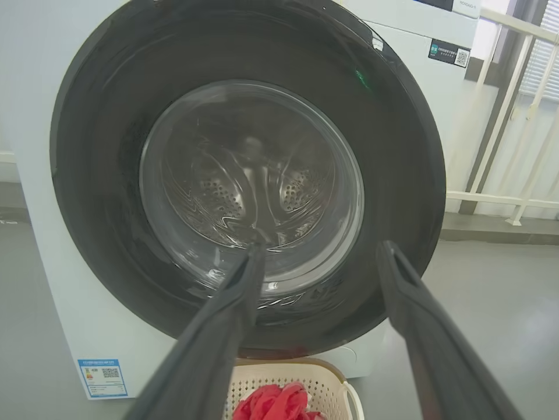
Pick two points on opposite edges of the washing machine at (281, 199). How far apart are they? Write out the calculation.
Physical size ≈ 53.5 cm
Opposite edges: (26, 199), (444, 199)
Size in the image = 444 - 26 = 418 px
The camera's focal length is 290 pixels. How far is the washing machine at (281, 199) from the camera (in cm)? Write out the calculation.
Depth = focal length · physical size / size in the image = 290 · 53.5 / 418 = 37.1 cm
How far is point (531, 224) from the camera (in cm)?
169.2
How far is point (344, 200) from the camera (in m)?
0.447
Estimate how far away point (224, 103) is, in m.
0.368
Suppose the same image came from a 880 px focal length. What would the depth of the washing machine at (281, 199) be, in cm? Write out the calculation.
Depth = focal length · physical size / size in the image = 880 · 53.5 / 418 = 112.6 cm
